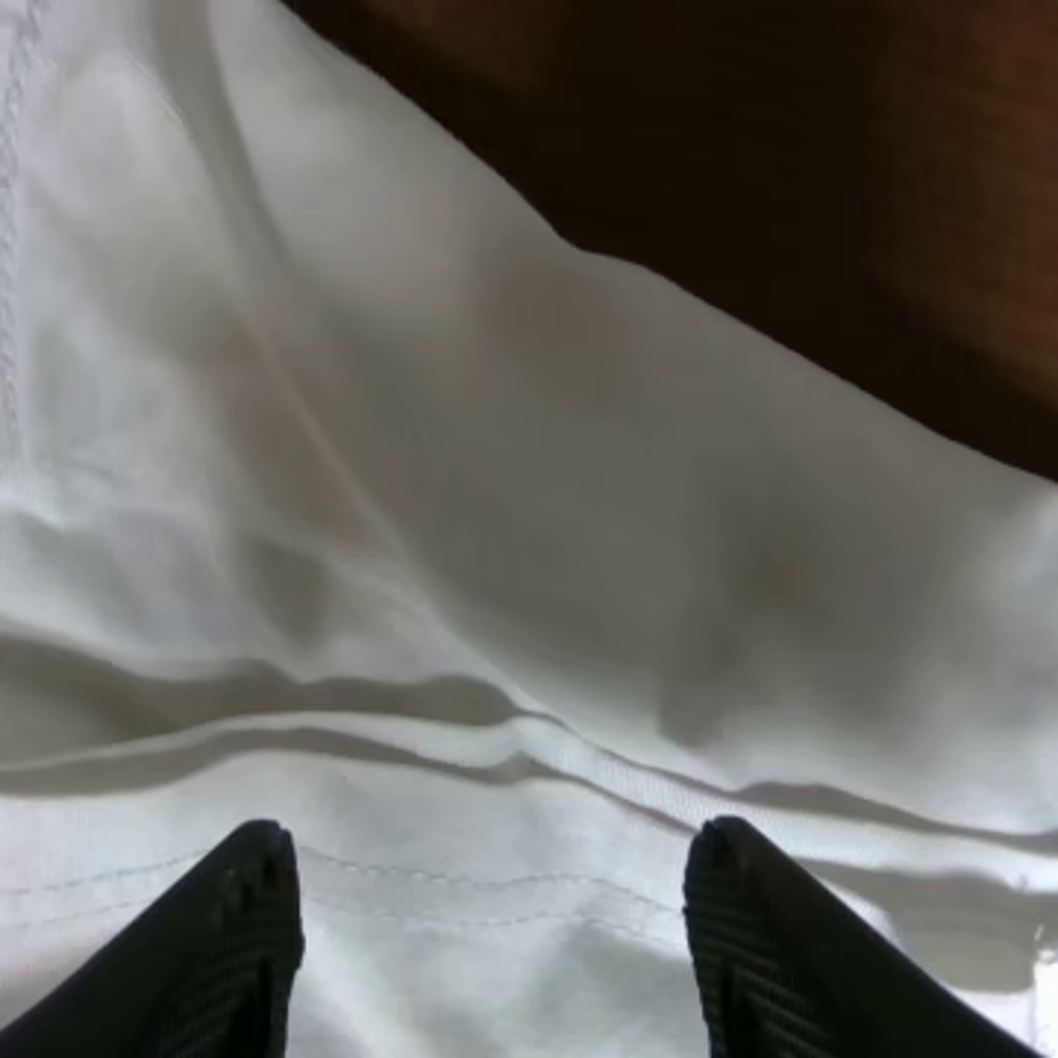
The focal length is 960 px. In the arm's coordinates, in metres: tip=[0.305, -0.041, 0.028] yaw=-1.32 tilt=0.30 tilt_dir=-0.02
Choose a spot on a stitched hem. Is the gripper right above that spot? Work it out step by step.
Stitched hem: pixel (433, 865)
Spot straight below the gripper: (469, 738)
Gap right in the picture ≈ -0.004 m
Gap up in the picture ≈ -0.017 m
Picture right, in the arm's axes = (cos(yaw), sin(yaw)) = (cos(-1.32), sin(-1.32)) = (0.248, -0.969)
Picture up, in the arm's axes = (-sin(yaw), cos(yaw)) = (0.969, 0.248)
Move = gap right × picture right + gap up × picture up = -0.004 × (0.248, -0.969) + (-0.017) × (0.969, 0.248) = (-0.017, 0.000) m
Target = tip + move = (0.305, -0.041) + (-0.017, 0.000) = (0.288, -0.041) m
Length of the move = √((-0.017)² + 0.000²) = 0.017 m
Lined up (within 0.02 m)? 0.017 < 0.02, so yes
